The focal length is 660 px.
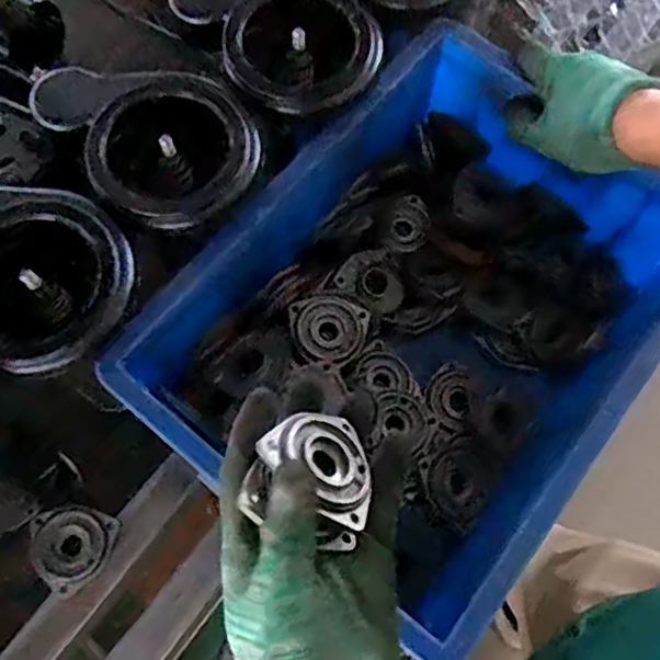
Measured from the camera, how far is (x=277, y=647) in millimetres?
286

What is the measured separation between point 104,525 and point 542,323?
404mm

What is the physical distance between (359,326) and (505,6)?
39.7 centimetres

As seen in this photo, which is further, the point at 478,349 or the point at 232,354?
the point at 478,349

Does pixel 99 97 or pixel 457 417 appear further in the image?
pixel 457 417

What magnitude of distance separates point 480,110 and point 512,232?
0.356 ft

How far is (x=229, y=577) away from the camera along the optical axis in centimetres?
32.2

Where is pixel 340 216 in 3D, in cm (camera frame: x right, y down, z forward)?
(0.9, -9.8, 56.7)

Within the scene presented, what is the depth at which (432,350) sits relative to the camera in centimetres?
57.2

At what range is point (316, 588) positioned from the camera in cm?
29.8

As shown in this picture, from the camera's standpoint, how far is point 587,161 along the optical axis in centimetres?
49.4

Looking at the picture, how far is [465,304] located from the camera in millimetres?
581

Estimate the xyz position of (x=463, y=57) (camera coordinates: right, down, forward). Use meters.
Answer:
(0.108, -0.222, 0.534)

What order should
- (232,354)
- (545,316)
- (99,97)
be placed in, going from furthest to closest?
(545,316)
(232,354)
(99,97)

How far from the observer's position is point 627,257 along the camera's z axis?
1.801 ft

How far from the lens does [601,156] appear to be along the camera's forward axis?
48.3cm

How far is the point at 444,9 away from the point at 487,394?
0.31m

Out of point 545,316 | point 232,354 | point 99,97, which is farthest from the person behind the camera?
point 545,316

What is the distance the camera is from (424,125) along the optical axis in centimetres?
58.1

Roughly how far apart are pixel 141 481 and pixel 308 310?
20.8 cm

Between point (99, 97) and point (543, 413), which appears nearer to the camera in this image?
point (99, 97)

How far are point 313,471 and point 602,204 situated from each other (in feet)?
1.17

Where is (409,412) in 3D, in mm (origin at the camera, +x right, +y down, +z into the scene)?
(66, 69, 544)
